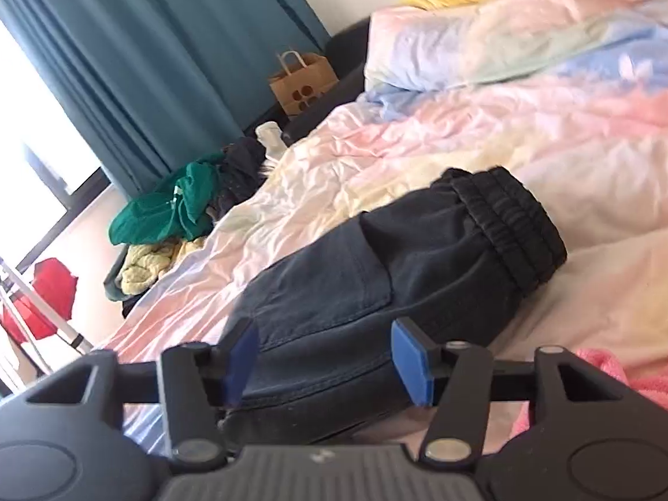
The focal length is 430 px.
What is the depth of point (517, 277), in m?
0.285
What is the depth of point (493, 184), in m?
0.330
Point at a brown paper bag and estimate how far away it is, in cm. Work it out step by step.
Pixel: (308, 78)
Endpoints: (275, 95), (324, 57)
Span in pixels = √((324 - 275)² + (95 - 57)²) = 62 px
True span ≈ 28.3 cm
Distance from the camera = focal length × true span / span in pixels = 430 × 28.3 / 62 = 196.3 cm
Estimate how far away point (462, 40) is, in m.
0.798
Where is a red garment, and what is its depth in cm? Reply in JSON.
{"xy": [55, 282], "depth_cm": 153.3}
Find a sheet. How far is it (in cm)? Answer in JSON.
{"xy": [633, 110], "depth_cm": 39.7}
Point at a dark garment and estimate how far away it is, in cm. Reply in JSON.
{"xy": [456, 253], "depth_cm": 31.0}
